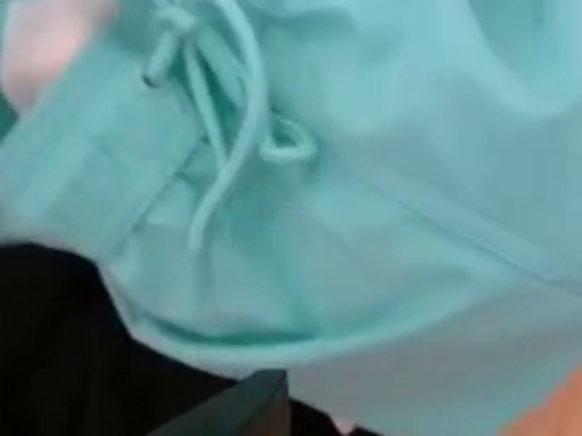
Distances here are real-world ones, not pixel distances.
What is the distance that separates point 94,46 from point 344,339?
0.136 metres

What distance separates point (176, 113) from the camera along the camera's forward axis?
262 mm

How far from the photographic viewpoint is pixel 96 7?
26.8 cm

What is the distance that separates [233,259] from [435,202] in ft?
0.266

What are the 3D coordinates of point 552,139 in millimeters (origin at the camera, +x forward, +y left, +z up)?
(216, -83, 25)

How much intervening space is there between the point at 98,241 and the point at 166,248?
2.4 centimetres

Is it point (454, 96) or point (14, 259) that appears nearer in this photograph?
point (454, 96)

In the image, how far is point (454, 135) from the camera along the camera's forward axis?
22.2cm

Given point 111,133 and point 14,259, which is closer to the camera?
point 111,133

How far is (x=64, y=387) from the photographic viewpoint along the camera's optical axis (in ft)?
1.210

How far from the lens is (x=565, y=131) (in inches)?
8.42

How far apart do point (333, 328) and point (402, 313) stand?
29mm

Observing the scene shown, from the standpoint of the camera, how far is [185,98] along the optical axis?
0.261 metres

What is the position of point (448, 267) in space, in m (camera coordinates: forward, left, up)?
(0.237, -0.054, -0.017)

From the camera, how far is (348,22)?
0.776 ft

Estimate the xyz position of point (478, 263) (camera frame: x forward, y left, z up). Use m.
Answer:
(0.234, -0.064, -0.015)

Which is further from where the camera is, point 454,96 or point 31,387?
point 31,387

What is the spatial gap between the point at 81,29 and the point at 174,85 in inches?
1.57

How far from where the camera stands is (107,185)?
267 mm

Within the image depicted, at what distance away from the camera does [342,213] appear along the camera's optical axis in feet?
0.799

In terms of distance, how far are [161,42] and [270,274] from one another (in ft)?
0.292
